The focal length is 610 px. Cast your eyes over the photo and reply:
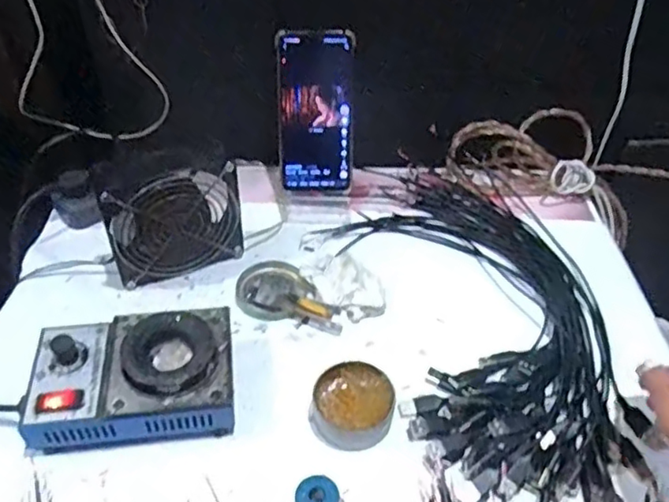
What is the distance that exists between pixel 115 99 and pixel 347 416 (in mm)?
396

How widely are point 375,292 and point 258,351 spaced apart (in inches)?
4.67

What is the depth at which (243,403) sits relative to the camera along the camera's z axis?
49.5cm

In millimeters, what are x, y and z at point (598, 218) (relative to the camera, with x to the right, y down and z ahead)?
(287, -36, 666)

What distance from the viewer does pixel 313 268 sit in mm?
577

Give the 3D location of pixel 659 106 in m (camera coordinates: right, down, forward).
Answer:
(0.375, -0.167, 0.706)

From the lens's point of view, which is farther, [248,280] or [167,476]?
[248,280]

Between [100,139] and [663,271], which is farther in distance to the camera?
[663,271]

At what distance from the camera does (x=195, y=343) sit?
46.6 cm

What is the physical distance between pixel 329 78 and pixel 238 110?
0.119 metres

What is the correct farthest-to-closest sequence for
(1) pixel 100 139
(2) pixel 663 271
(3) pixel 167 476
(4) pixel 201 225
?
(2) pixel 663 271, (1) pixel 100 139, (4) pixel 201 225, (3) pixel 167 476

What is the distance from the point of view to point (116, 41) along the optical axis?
0.601m

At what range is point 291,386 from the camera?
1.672 ft

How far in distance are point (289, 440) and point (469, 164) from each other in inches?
15.18

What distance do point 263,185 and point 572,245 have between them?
34.2 centimetres

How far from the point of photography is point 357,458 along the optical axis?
0.465 m

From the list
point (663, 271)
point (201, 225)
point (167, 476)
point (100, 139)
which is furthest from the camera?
point (663, 271)

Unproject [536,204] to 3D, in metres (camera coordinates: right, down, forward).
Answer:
(0.226, -0.052, 0.682)

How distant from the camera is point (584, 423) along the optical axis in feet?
1.553

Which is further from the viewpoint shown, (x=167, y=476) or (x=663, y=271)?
(x=663, y=271)

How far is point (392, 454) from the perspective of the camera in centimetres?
46.6

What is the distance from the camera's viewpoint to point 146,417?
0.445 meters

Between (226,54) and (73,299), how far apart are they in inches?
11.42
